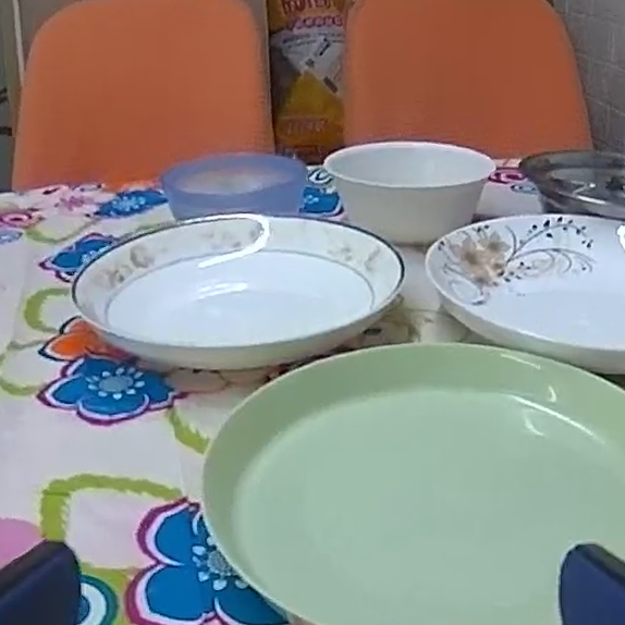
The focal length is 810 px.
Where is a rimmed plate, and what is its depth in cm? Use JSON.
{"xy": [213, 293], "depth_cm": 46.1}
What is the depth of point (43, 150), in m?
1.045
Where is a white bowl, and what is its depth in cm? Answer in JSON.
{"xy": [407, 194], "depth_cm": 49.3}
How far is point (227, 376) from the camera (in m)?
0.382
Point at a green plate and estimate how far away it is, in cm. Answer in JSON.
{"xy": [407, 499], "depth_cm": 29.9}
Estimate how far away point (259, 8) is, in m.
1.287
